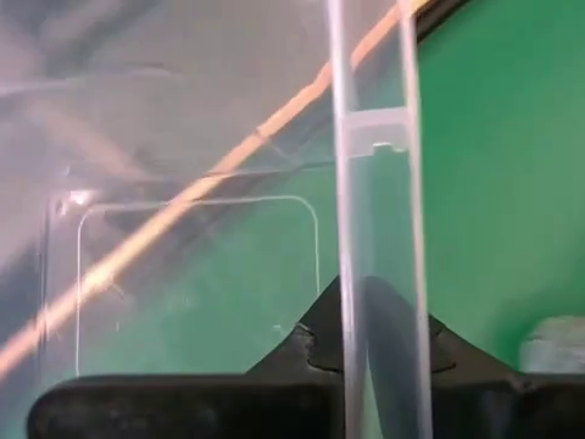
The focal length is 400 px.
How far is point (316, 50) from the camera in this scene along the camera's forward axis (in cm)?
38.0

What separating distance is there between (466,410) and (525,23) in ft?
1.412

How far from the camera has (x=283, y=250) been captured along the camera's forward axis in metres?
0.341

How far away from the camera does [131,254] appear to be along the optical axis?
1.183ft

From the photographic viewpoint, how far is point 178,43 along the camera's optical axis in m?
0.404

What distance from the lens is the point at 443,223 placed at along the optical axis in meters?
0.328

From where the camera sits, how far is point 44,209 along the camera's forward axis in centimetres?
38.6

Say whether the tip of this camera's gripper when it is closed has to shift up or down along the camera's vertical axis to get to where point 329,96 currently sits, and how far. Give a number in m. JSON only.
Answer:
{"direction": "up", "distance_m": 0.134}

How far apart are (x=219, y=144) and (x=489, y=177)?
0.796 ft

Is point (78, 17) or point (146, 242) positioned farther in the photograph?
point (78, 17)

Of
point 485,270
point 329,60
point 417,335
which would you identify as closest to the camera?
point 417,335

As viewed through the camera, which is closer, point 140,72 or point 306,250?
point 306,250

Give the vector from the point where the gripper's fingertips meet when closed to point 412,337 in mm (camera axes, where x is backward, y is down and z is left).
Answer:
(40, 1, -3)

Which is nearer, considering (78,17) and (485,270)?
(485,270)

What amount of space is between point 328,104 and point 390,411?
12.71 inches

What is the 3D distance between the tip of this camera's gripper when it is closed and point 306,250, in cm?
23.0

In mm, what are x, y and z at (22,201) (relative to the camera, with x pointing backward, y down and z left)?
(-392, -17, 255)

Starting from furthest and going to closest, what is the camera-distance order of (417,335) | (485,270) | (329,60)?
(329,60)
(485,270)
(417,335)

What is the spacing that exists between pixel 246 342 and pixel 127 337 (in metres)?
0.104

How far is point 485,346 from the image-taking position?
303 millimetres

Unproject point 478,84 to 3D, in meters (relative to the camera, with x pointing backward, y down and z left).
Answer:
(-0.352, -0.124, -0.172)

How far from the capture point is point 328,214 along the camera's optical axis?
1.126ft

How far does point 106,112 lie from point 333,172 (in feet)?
0.757

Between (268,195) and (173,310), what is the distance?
0.418 feet

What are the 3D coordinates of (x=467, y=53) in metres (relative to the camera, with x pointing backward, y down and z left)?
(-0.360, -0.157, -0.165)

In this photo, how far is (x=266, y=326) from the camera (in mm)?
330

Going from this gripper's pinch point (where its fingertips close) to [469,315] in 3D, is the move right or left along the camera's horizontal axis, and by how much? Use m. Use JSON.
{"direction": "right", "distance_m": 0.126}
